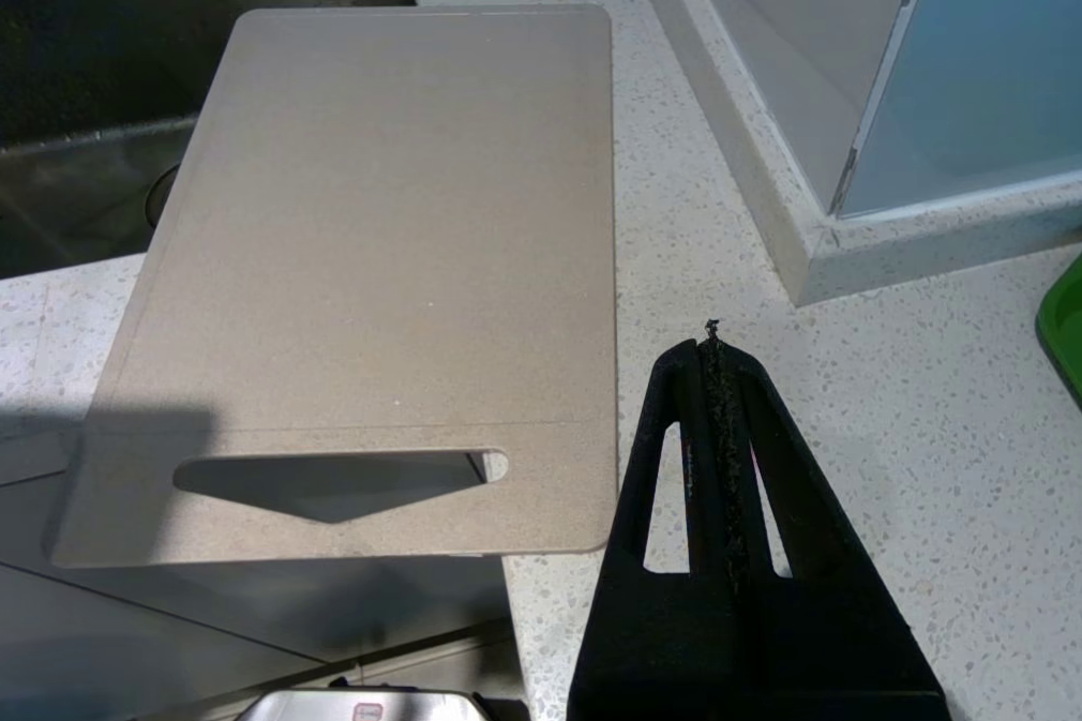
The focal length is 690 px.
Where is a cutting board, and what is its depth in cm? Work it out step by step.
Position in the image: (364, 344)
Endpoints: (135, 288), (613, 280)
Size in the image = √((613 - 135)² + (288 - 280)²) = 478 px
Physical size ≈ 25.6 cm
Distance from the camera = focal length × physical size / size in the image = 690 × 25.6 / 478 = 37.0 cm
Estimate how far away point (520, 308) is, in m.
0.357
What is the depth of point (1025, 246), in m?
0.368
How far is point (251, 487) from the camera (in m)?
0.315
